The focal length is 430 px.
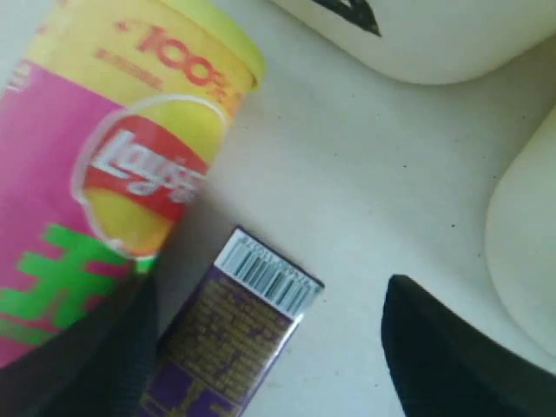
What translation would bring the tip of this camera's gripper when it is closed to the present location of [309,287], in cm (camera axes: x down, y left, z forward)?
(-0.4, -1.0, 0.2)

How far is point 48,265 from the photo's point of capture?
10.2 centimetres

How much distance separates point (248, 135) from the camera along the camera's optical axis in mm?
172

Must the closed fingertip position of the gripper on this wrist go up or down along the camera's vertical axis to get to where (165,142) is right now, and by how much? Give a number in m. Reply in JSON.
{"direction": "up", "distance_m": 0.044}

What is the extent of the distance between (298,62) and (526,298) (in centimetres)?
12.4

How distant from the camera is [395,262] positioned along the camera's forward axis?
0.166m

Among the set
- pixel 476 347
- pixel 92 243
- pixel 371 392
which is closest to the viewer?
pixel 476 347

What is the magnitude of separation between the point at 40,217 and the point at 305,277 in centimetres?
7.0

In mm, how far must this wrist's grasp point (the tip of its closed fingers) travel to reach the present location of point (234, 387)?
24

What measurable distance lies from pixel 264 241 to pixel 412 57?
85 mm

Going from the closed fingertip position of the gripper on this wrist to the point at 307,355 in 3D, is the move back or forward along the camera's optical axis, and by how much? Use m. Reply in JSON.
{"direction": "forward", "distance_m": 0.043}

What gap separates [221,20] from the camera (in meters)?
0.118

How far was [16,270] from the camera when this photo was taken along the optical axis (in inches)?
3.97

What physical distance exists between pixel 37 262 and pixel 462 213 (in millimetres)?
144

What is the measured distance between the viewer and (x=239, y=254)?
12.0cm

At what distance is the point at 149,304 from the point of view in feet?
0.361

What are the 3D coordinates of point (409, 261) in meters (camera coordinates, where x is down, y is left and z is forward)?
(0.027, -0.051, 0.166)

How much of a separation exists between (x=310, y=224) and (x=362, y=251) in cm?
2.3

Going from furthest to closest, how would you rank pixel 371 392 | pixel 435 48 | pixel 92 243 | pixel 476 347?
pixel 371 392 > pixel 435 48 > pixel 92 243 > pixel 476 347

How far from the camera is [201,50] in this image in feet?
0.373

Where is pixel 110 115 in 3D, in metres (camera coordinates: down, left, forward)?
(-0.018, 0.041, 0.106)

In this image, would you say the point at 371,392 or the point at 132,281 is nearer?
the point at 132,281

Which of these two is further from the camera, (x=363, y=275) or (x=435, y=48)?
(x=363, y=275)

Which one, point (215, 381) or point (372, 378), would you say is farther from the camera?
point (372, 378)

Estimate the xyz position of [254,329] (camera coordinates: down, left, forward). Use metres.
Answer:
(0.038, 0.006, 0.117)

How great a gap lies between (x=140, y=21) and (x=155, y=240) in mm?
56

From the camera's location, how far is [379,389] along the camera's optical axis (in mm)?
161
